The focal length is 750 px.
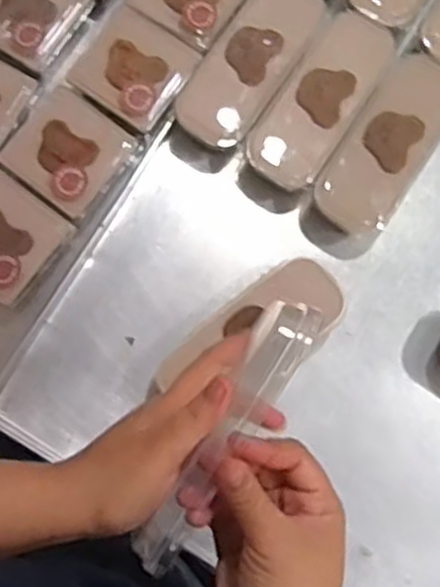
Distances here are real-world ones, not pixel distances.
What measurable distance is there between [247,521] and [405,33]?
1.456 ft

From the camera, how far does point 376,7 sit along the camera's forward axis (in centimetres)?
63.2

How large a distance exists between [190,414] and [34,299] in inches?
10.47

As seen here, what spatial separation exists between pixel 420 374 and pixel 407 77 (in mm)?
243

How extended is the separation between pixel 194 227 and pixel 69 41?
0.198 meters

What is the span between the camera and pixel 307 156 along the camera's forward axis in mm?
608

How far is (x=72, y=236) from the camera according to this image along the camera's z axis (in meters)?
0.598

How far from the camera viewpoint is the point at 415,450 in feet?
2.069

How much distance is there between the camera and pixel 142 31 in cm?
60.9

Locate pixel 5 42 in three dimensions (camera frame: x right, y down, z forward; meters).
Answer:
(-0.180, -0.210, 0.602)

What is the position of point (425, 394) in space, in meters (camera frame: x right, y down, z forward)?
(0.165, 0.081, 0.631)

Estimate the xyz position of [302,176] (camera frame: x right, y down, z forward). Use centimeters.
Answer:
(6.5, -9.6, 61.1)

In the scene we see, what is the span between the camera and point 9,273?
573 mm

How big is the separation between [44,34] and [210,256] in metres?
0.230

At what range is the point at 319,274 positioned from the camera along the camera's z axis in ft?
1.964

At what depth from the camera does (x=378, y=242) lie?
0.644 metres

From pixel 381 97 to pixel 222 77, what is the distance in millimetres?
130

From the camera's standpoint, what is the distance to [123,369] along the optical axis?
60.6 cm
